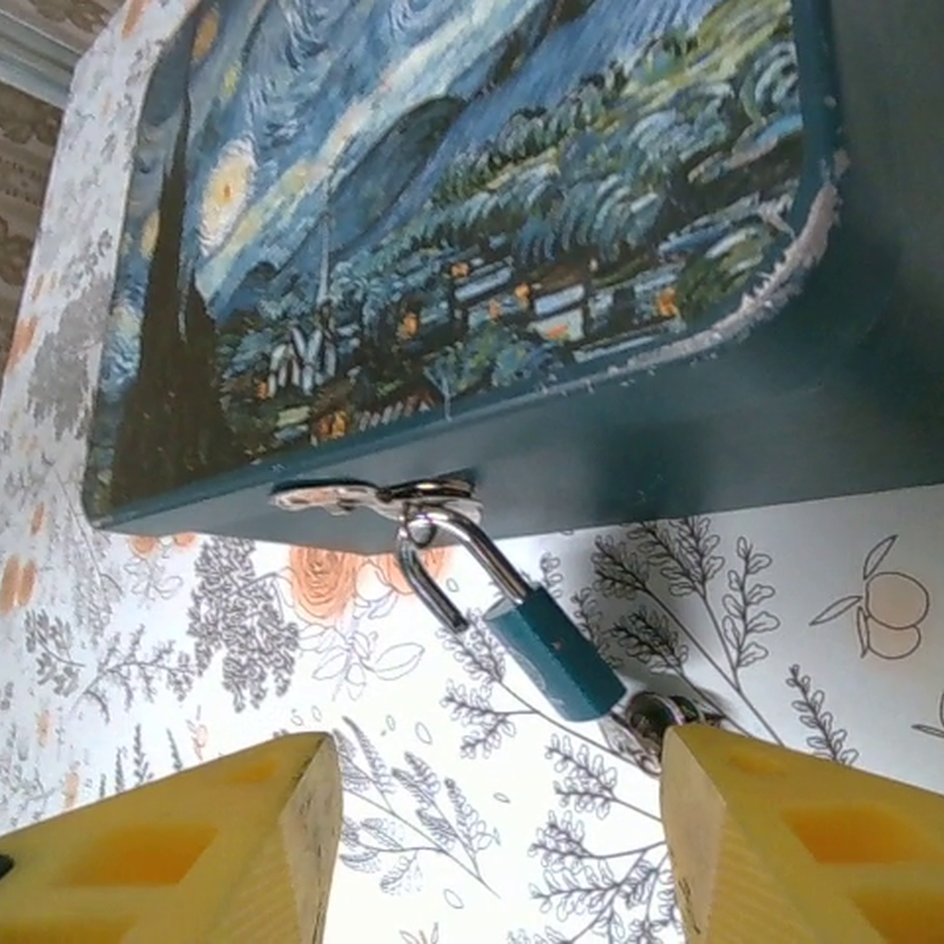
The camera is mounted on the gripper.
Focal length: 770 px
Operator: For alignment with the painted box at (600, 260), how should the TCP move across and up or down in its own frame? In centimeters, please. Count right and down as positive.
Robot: 1.0, -5.9
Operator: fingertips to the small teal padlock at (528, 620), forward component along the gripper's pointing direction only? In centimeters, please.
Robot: 3.9
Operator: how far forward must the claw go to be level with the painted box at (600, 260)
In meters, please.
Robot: 0.007
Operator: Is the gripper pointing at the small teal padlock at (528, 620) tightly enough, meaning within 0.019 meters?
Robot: yes
